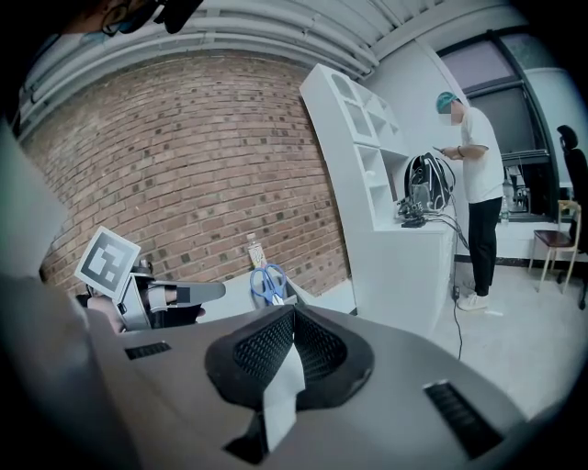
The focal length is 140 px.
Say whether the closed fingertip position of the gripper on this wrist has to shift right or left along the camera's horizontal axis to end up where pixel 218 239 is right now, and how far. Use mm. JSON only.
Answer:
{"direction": "left", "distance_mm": 370}

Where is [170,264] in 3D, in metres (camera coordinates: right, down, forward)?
(-0.591, 0.141, 0.522)

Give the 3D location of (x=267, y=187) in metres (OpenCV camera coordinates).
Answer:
(-0.152, -0.264, 0.744)

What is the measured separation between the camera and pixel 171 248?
526mm

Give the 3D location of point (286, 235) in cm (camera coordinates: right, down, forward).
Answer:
(-5.1, 0.2, 79.8)

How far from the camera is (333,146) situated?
2.460ft

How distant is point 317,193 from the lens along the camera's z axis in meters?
0.898

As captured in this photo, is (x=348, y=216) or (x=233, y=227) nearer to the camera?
(x=233, y=227)

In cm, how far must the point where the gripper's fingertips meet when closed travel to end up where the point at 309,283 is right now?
81.7

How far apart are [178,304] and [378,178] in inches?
40.06

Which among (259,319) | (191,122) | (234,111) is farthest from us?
(234,111)

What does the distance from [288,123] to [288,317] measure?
1.072m

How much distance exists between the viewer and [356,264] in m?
0.903

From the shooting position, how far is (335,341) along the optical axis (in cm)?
6.1

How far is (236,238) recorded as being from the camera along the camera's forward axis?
673mm

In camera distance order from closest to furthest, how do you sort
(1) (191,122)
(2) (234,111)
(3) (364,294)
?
(1) (191,122), (2) (234,111), (3) (364,294)

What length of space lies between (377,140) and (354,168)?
1.099 ft

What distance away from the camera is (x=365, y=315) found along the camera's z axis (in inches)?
37.31

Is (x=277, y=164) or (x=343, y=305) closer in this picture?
(x=277, y=164)

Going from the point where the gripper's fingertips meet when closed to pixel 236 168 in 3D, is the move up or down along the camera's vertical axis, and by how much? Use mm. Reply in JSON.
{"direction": "up", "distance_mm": 405}

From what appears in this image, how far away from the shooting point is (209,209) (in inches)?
23.96

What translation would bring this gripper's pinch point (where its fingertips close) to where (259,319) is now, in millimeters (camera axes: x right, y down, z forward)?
(-15, 0, -29)

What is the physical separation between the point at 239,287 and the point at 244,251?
21.8 centimetres

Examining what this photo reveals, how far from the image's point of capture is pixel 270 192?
752mm

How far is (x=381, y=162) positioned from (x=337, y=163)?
31.2 centimetres

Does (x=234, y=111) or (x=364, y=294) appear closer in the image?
(x=234, y=111)

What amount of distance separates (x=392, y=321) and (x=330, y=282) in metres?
0.522
